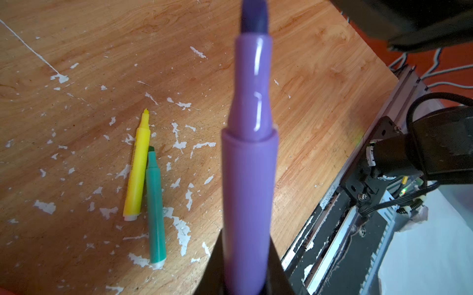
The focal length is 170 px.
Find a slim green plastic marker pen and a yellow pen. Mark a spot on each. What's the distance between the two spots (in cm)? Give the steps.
Slim green plastic marker pen: at (153, 174), depth ≈ 19.3 cm
Yellow pen: at (132, 208), depth ≈ 17.9 cm
Difference across the image ≈ 3.5 cm
Depth difference = 19.3 - 17.9 = 1.4 cm
Total distance = √(difference across the image² + depth difference²) = √(3.5² + 1.4²) = 3.8 cm
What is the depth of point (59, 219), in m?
0.169
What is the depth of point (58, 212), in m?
0.170
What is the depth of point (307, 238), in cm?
24.1
